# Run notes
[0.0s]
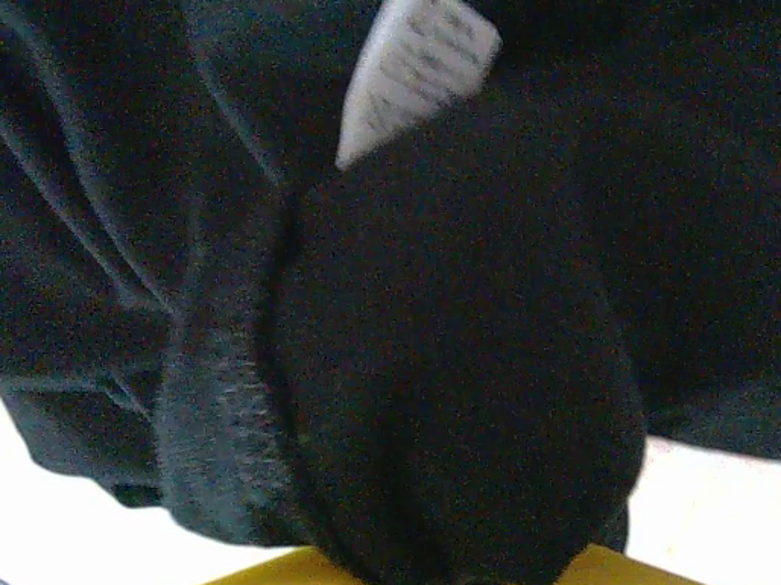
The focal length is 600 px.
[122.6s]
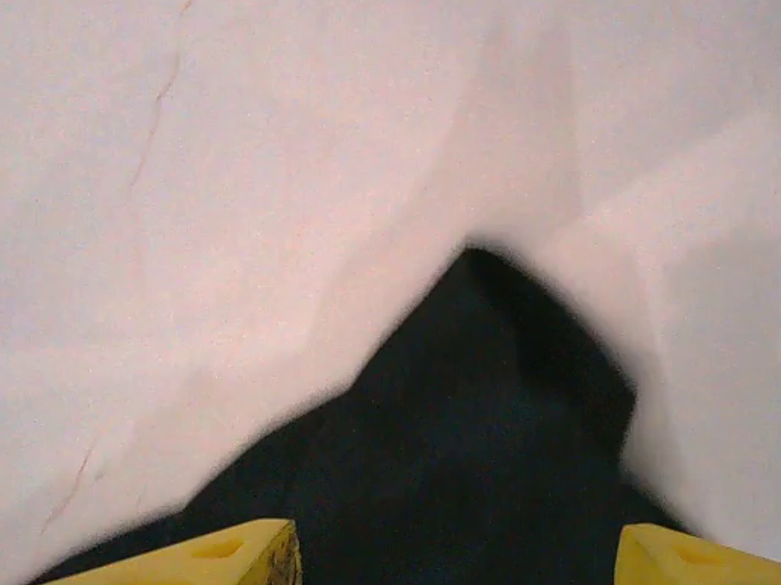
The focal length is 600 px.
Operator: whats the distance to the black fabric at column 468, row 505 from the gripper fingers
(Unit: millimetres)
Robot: 89 millimeters
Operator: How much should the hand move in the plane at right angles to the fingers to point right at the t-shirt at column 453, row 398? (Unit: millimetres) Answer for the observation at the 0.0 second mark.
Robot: 1 millimeter to the left, 35 millimeters up
